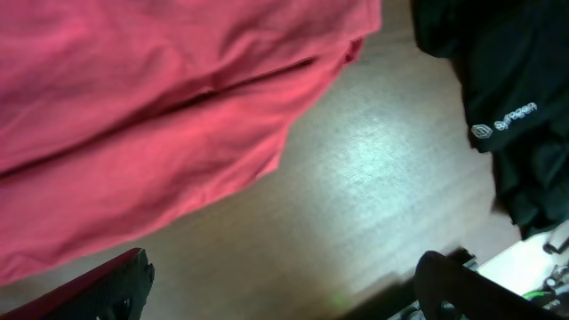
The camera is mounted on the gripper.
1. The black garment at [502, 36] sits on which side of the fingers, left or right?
Right
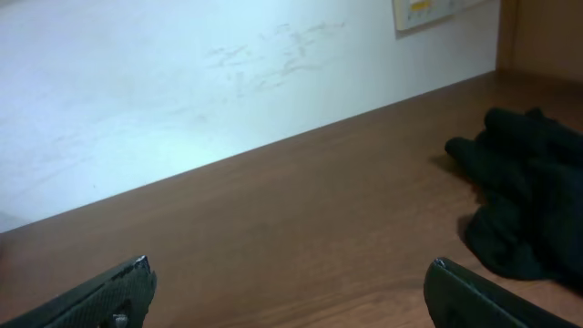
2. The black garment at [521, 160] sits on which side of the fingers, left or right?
Right
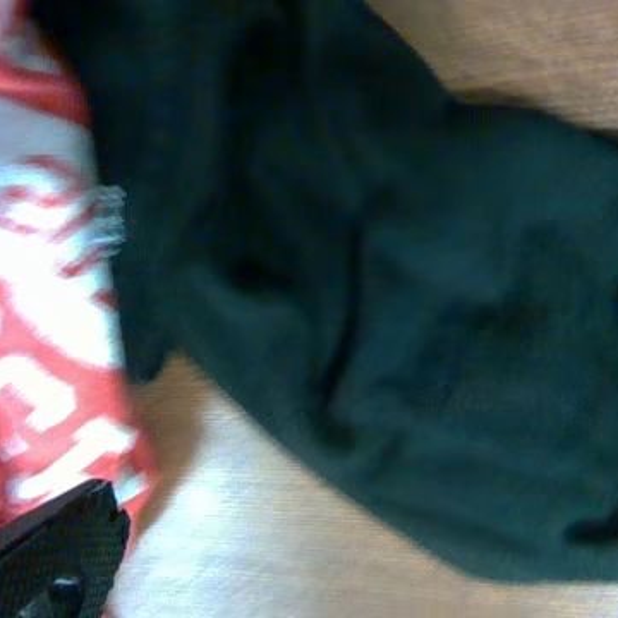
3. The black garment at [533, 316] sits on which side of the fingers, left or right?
Right
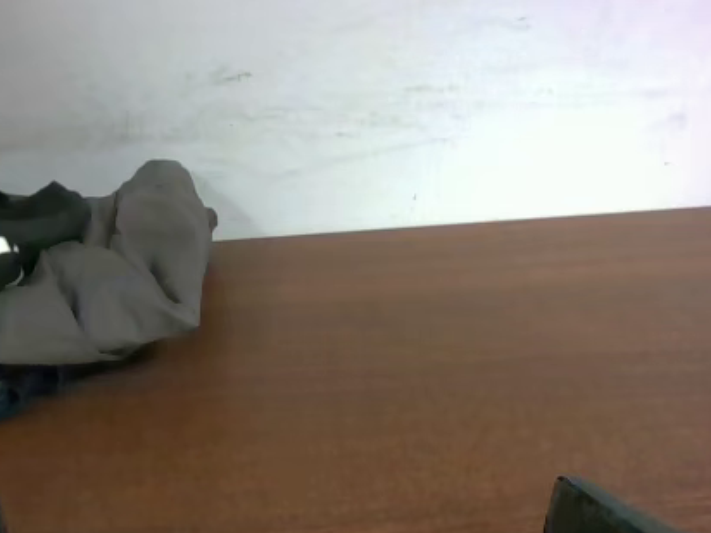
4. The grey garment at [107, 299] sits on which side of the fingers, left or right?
Left
